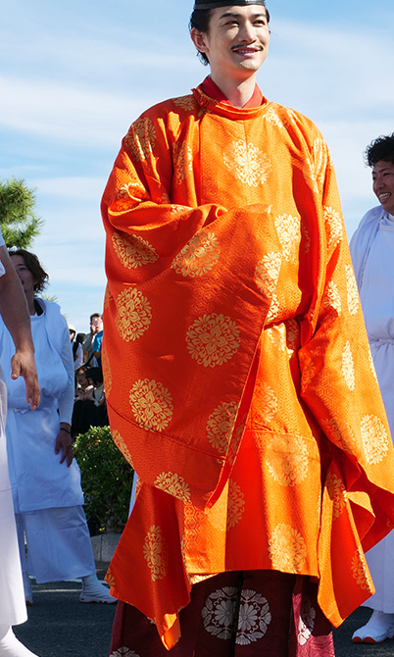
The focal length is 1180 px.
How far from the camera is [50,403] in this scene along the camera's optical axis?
6.83 metres

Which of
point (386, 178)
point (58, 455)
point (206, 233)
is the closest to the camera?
point (206, 233)

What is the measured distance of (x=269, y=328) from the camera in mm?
3398

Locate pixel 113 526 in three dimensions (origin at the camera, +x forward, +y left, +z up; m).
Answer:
(9.47, 0.67, -1.58)

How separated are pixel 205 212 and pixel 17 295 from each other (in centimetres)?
144

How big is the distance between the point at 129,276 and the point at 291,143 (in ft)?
2.22

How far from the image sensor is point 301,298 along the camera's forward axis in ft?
11.3

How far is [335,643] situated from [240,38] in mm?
2691

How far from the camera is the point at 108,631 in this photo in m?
5.40

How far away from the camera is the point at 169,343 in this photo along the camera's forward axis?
3.26 meters

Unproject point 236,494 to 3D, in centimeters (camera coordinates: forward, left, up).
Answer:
(327, -11, -46)

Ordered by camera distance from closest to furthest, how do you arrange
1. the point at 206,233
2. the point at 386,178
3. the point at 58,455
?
the point at 206,233 < the point at 386,178 < the point at 58,455

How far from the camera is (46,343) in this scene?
677cm

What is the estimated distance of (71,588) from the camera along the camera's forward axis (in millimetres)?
7703

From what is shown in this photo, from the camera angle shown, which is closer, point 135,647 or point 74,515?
point 135,647

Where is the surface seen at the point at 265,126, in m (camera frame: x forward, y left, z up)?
(3.60, -0.21, 0.62)

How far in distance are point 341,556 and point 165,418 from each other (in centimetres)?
67

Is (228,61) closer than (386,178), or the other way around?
(228,61)

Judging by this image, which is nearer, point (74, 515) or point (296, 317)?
point (296, 317)

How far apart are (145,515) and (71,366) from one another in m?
3.62

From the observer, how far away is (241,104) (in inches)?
143

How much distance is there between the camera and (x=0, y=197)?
24.4 metres

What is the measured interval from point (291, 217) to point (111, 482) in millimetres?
6153
